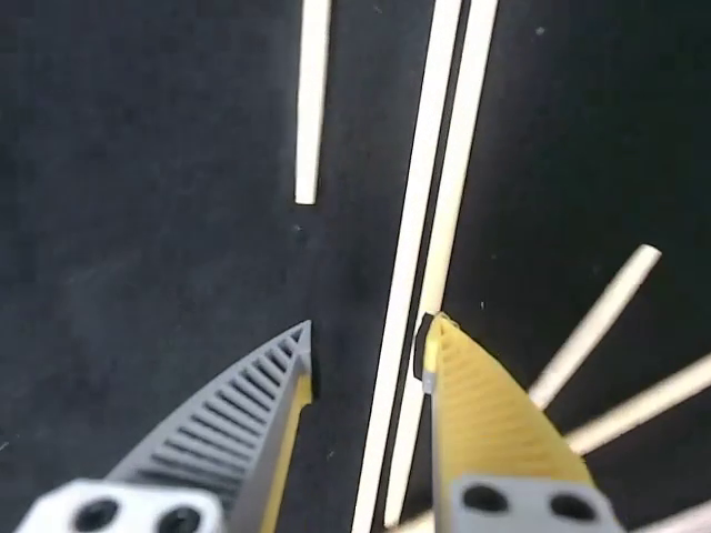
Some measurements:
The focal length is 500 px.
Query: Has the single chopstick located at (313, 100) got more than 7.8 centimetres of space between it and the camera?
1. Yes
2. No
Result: 1. Yes
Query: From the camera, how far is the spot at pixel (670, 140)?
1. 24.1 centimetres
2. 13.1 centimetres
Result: 2. 13.1 centimetres
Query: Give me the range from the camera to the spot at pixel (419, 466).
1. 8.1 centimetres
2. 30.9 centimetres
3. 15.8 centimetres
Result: 3. 15.8 centimetres
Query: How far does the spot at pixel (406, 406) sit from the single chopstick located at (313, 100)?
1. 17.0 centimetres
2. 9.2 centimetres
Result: 2. 9.2 centimetres
